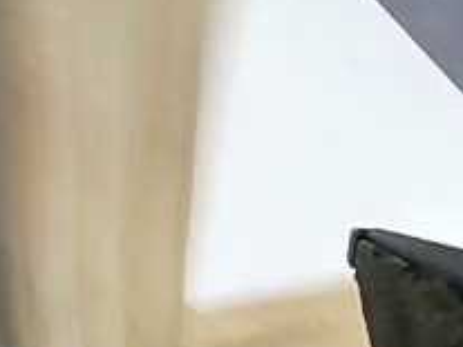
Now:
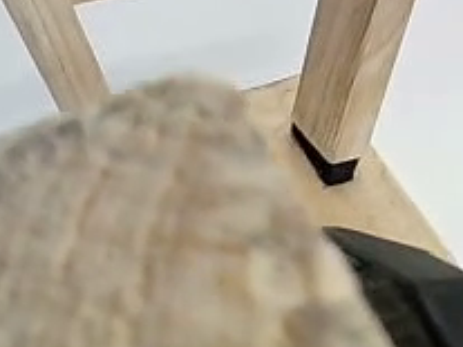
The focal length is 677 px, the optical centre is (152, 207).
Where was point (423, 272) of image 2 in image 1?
on the gripper
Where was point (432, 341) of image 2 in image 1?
on the gripper
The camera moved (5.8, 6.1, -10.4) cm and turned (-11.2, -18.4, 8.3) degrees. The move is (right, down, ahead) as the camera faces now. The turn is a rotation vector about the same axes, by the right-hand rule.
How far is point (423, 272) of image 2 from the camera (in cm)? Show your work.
Match in image 1: it moves with the camera, so can't triangulate
Depth ≈ 7.1 cm
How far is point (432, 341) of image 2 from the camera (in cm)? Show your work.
Match in image 1: it moves with the camera, so can't triangulate
Depth ≈ 6.5 cm
